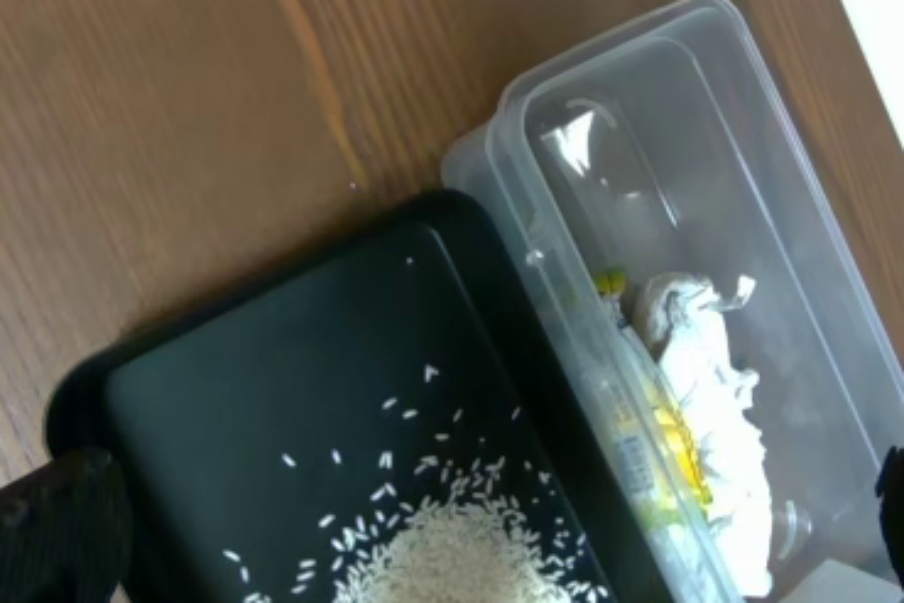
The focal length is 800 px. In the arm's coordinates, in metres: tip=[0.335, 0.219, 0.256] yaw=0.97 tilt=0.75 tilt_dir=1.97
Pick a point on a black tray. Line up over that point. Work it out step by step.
Black tray: pixel (260, 383)
Spot straight below the gripper: (204, 372)
Error right in the image ≈ 0.023 m
Error up in the image ≈ -0.006 m
Image right, in the arm's axes = (cos(yaw), sin(yaw)) = (cos(0.97), sin(0.97)) = (0.565, 0.825)
Image up, in the arm's axes = (-sin(yaw), cos(yaw)) = (-0.825, 0.565)
Move = error right × image right + error up × image up = 0.023 × (0.565, 0.825) + (-0.006) × (-0.825, 0.565) = (0.018, 0.016) m
New position = tip + move = (0.335, 0.219) + (0.018, 0.016) = (0.353, 0.235) m
Length of the move = √(0.018² + 0.016²) = 0.024 m
Lined up before the move (within 0.02 m)? 0.024 ≥ 0.02, so no
